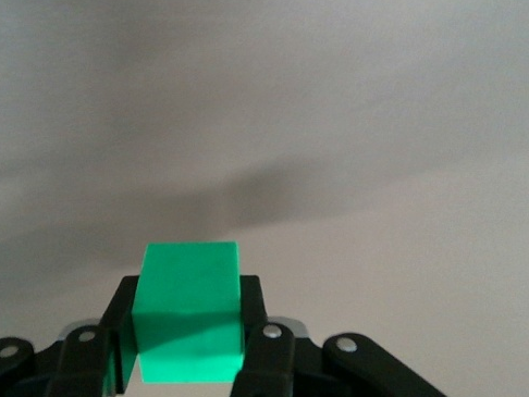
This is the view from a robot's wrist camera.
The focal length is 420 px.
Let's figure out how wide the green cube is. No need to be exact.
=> Around 3 cm
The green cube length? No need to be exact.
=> Around 5 cm
